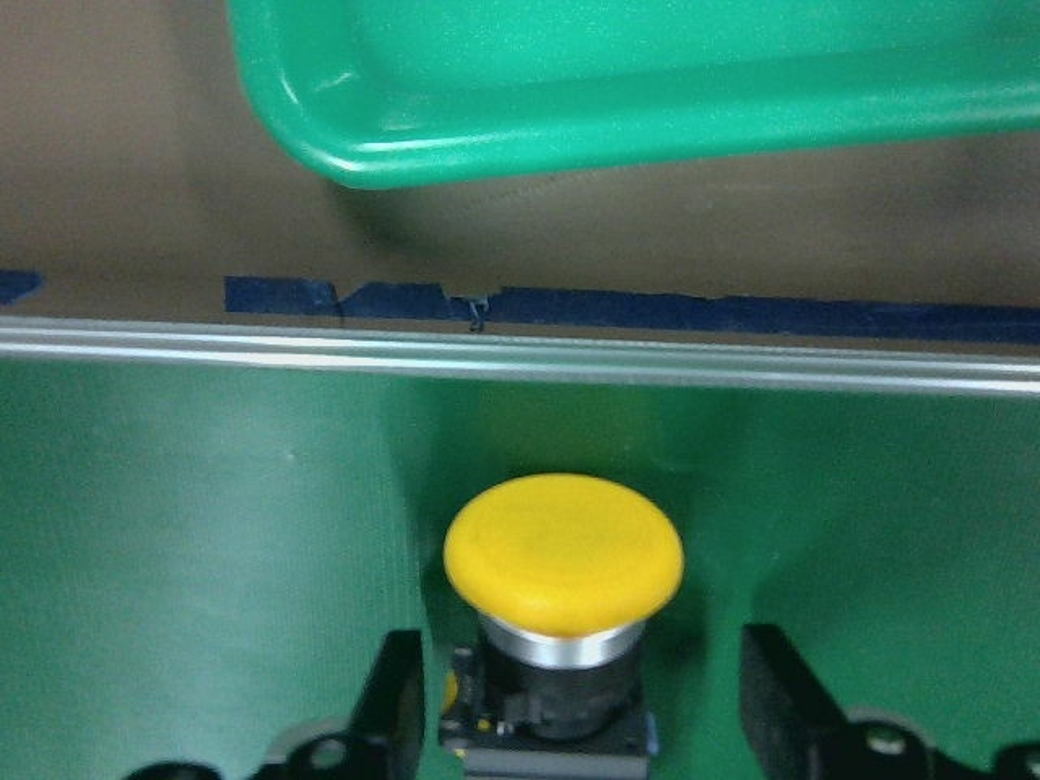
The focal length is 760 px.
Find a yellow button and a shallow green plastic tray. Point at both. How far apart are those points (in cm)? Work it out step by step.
Yellow button: pixel (554, 553), depth ~ 12.5 cm
Shallow green plastic tray: pixel (384, 93), depth ~ 18.2 cm
Difference across the image ~ 10.6 cm
Depth difference = 18.2 - 12.5 = 5.7 cm
Straight-line distance = sqrt(difference across the image**2 + depth difference**2) = sqrt(10.6**2 + 5.7**2) = 12.0 cm
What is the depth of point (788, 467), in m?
0.14
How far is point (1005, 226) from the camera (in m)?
0.19
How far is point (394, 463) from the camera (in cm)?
14.6
